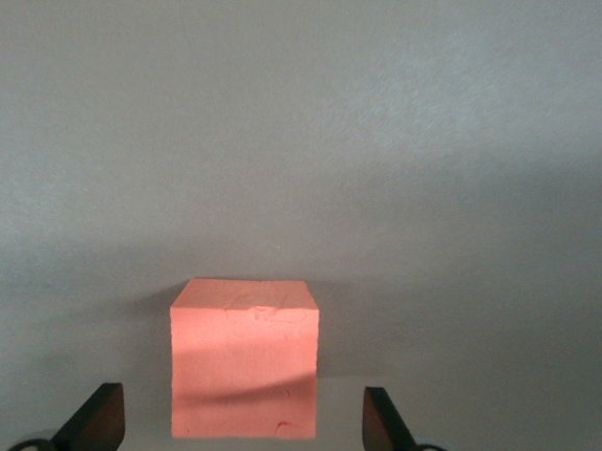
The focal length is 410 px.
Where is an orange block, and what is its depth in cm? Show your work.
Location: (243, 336)
Edge pixels: (172, 357), (315, 359)
Span in pixels = √((315 − 172)² + (359 − 357)²) = 143 px
Actual span ≈ 6.1 cm
Distance from the camera = focal length × actual span / span in pixels = 410 × 6.1 / 143 = 17.5 cm
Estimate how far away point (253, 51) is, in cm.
20.5
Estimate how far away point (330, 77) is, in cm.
20.8
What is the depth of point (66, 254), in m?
0.218
